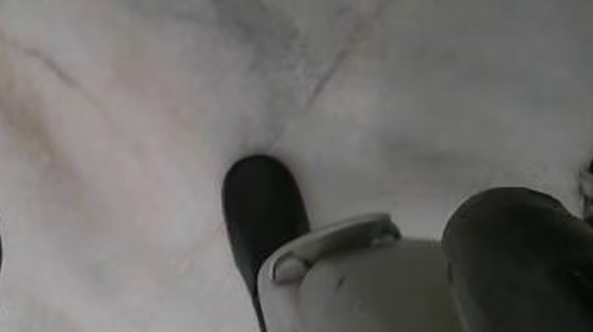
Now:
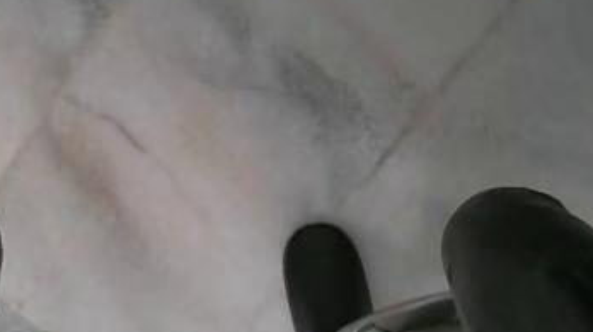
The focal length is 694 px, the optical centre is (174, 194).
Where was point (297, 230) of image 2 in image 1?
[235, 163]
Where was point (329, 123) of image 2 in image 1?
[265, 51]
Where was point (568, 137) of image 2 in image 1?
[505, 58]
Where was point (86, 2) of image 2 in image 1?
out of view
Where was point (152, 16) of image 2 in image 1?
out of view
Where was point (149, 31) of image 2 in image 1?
out of view
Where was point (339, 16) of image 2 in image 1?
out of view
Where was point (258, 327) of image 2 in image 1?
[198, 262]
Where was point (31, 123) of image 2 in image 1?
out of view
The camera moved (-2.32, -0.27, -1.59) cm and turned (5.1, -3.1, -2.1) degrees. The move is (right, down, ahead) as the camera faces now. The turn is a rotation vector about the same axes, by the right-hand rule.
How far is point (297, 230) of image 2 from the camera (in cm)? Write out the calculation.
Match in image 1: (235, 163)
Lens distortion: small
Without the rotation = (235, 163) rotated by (-5.1, 3.1, 2.1) degrees = (273, 228)
Shift in x = 273 - 297 = -24 px
Pixels from centre = 273 - 174 = 99 px
Depth = (focal length * move right - pixels from centre * move ahead) / shift = (694 * (-2.32) - 99 * (-1.59)) / (-24) = (-1610.08 - (-157.41)) / (-24) = -1452.67 / (-24) = 60.5 cm
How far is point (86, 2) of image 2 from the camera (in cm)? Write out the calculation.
Match in image 1: out of view, so can't triangulate
Estimated depth ~ 61.2 cm
